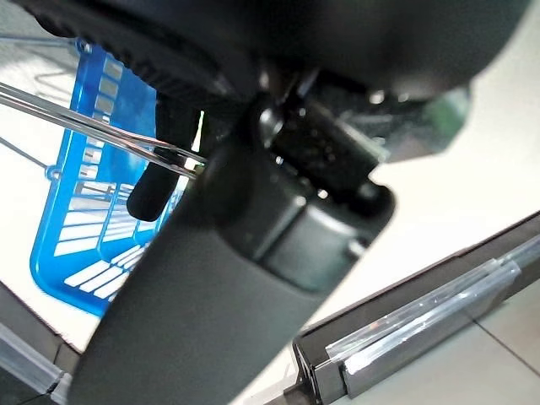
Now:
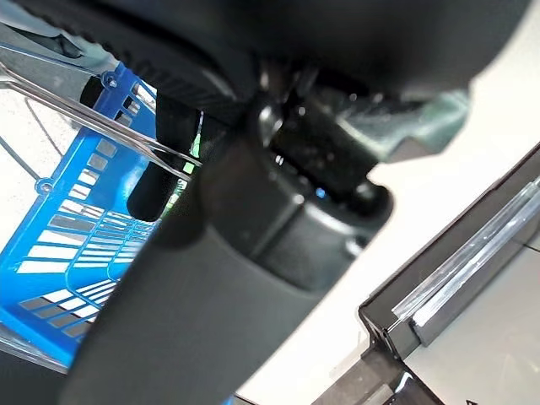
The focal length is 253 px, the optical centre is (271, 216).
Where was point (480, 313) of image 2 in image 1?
[414, 377]
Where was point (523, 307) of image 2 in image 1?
[457, 383]
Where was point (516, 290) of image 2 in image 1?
[455, 364]
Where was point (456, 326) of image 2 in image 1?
[387, 384]
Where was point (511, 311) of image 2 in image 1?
[445, 384]
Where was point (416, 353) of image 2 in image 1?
[339, 402]
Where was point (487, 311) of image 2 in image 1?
[421, 377]
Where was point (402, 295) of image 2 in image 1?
[340, 335]
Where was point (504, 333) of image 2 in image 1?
out of view
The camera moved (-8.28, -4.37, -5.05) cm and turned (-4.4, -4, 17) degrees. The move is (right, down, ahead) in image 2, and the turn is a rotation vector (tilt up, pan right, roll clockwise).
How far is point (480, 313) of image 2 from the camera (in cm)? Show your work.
Same point in image 1: (414, 377)
Lens distortion: small
Without the rotation = (414, 377) rotated by (4.4, 4, -17) degrees = (471, 307)
Shift in x = 471 - 480 = -9 px, too small to triangulate
Estimated depth: about 109.5 cm
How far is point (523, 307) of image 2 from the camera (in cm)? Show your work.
Same point in image 1: (457, 383)
Lens distortion: small
Without the rotation = (457, 383) rotated by (4.4, 4, -17) degrees = (517, 302)
Shift in x = 517 - 523 = -6 px, too small to triangulate
Estimated depth: about 103.3 cm
